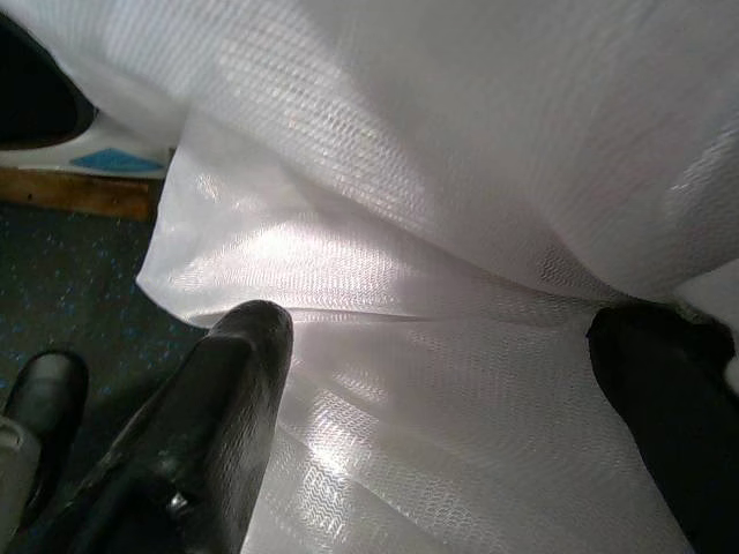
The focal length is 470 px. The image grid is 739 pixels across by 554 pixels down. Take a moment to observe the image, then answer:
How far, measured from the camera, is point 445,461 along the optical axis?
0.107 meters

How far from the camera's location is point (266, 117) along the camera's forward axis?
7.5 cm

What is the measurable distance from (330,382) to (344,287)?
0.092 feet

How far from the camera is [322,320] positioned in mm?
146

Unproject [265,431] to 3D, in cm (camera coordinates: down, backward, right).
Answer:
(2.6, -7.6, -1.7)

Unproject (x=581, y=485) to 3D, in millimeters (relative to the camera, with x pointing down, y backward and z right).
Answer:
(43, -95, 43)

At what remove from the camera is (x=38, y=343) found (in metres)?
0.531

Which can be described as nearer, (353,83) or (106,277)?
(353,83)

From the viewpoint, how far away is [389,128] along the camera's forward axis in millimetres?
73

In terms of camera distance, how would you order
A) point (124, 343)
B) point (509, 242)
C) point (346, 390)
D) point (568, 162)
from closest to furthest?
point (568, 162), point (509, 242), point (346, 390), point (124, 343)

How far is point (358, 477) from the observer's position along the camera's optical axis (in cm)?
11.2

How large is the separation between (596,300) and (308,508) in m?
0.082

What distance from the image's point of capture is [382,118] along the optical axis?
0.236 feet

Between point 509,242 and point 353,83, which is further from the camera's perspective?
point 509,242

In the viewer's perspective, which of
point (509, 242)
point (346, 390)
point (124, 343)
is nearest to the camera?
point (509, 242)

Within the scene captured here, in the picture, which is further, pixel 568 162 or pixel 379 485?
pixel 379 485

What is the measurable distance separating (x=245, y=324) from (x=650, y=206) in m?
0.066

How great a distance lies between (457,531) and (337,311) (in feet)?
0.224

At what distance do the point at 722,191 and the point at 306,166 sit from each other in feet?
0.204

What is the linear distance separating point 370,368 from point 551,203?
72mm

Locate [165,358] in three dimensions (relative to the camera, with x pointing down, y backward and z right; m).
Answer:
(0.105, -0.561, -0.247)

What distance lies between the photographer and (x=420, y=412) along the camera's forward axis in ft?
0.381

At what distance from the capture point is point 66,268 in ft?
1.790
